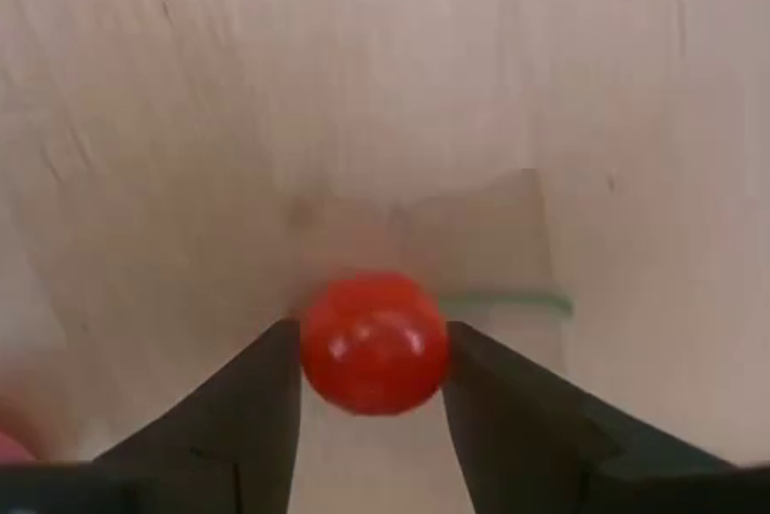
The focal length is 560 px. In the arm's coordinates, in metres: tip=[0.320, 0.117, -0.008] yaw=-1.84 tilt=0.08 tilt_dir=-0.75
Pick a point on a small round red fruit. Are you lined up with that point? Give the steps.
Small round red fruit: pixel (375, 344)
Where the gripper would land: (381, 353)
Offset right in the image ≈ -0.002 m
Offset up in the image ≈ 0.009 m
Image right, in the arm's axes = (cos(yaw), sin(yaw)) = (cos(-1.84), sin(-1.84)) = (-0.266, -0.964)
Image up, in the arm's axes = (-sin(yaw), cos(yaw)) = (0.964, -0.266)
Move = offset right * image right + offset up * image up = -0.002 * (-0.266, -0.964) + 0.009 * (0.964, -0.266) = (0.009, 0.000) m
Goal = tip + move = (0.320, 0.117) + (0.009, 0.000) = (0.329, 0.117) m
Distance to move = sqrt(0.009^2 + 0.000^2) = 0.009 m
Lined up (within 0.02 m)? 0.009 < 0.02, so yes
